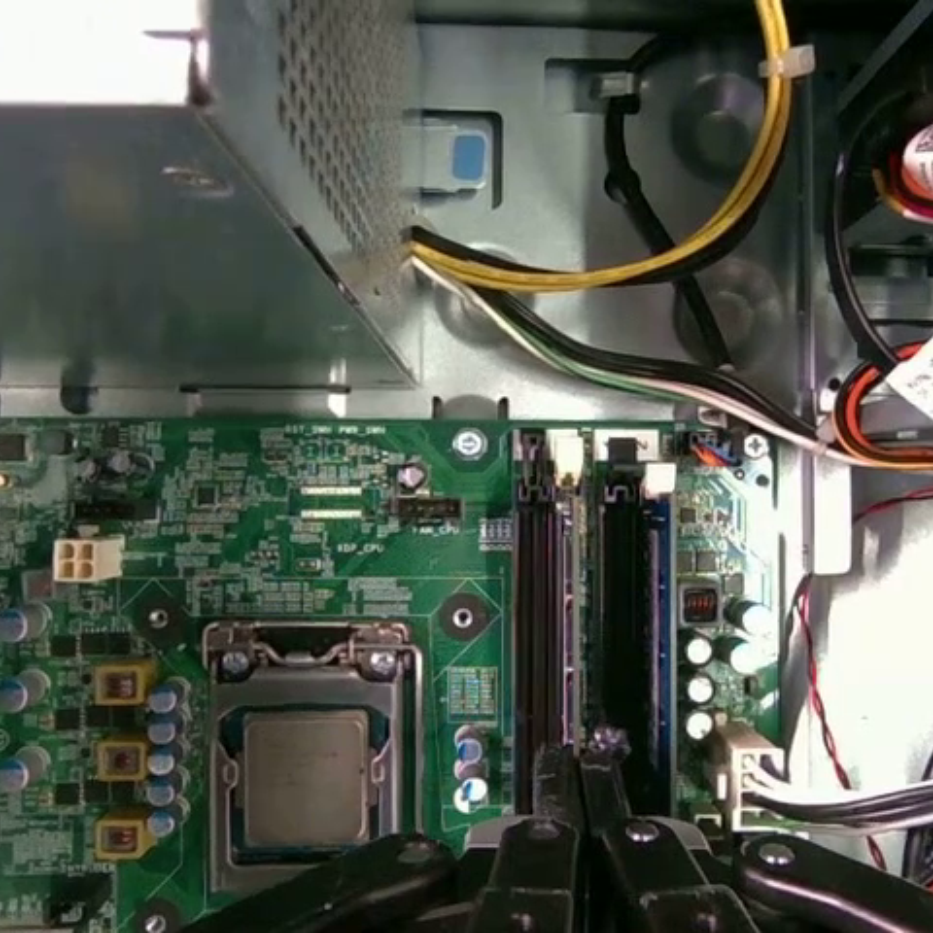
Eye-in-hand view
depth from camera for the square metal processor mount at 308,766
185 millimeters.
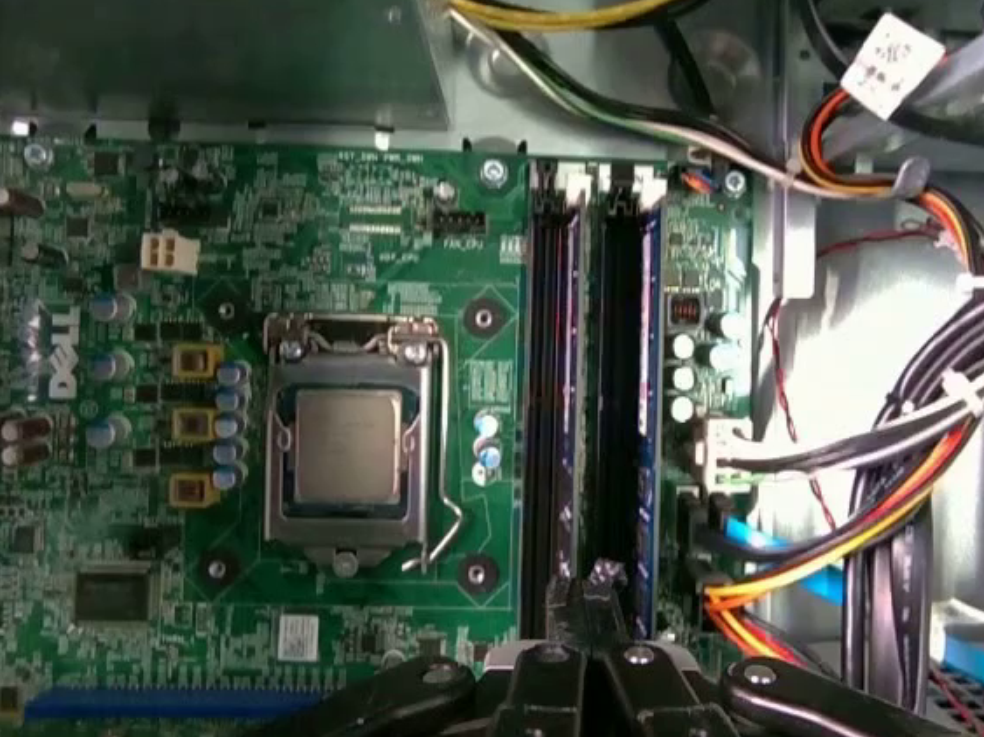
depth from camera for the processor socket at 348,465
197 millimeters.
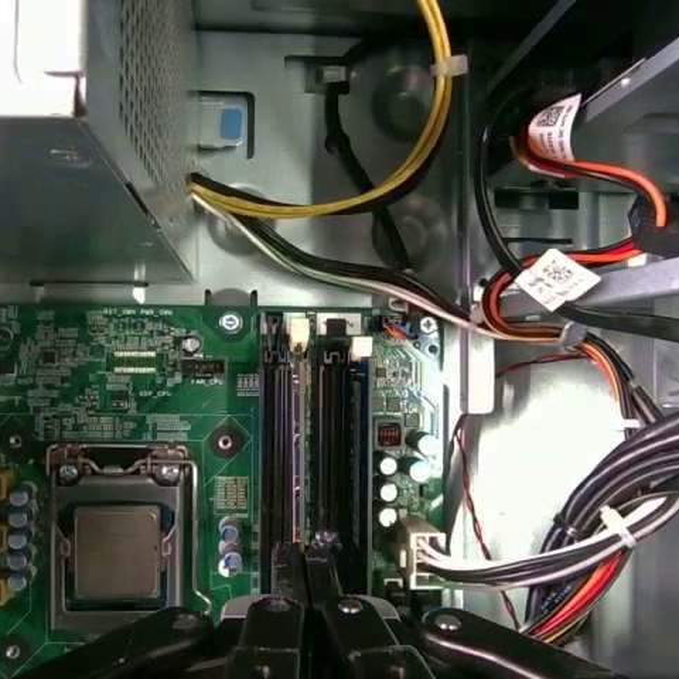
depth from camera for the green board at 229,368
205 millimeters.
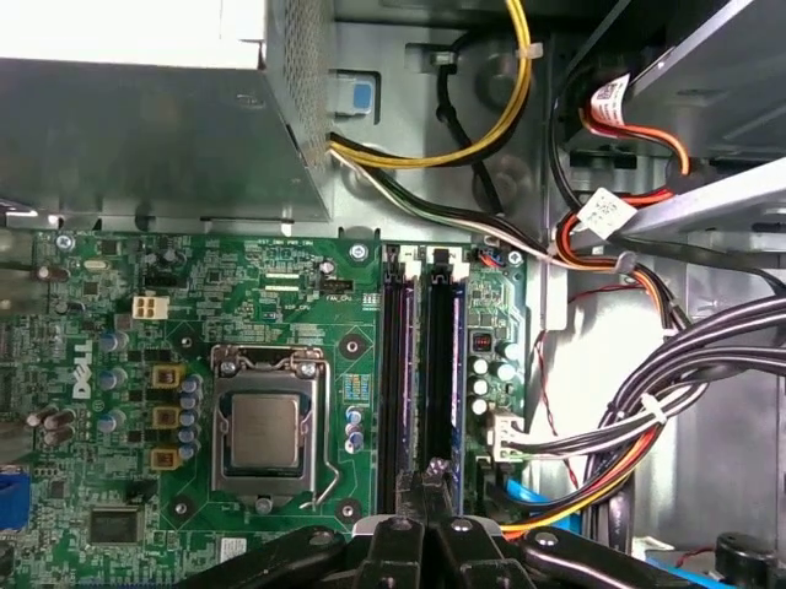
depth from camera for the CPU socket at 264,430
215 millimeters.
